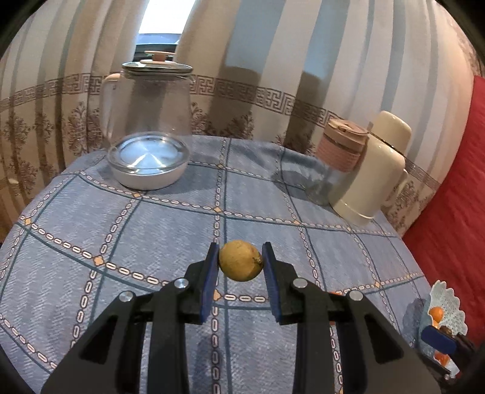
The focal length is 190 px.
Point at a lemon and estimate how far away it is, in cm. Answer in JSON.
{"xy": [240, 261], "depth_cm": 11.0}
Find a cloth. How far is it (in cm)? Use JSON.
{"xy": [91, 227], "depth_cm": 16.9}
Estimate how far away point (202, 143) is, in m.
0.39
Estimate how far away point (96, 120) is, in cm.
33.6
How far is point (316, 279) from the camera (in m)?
0.21
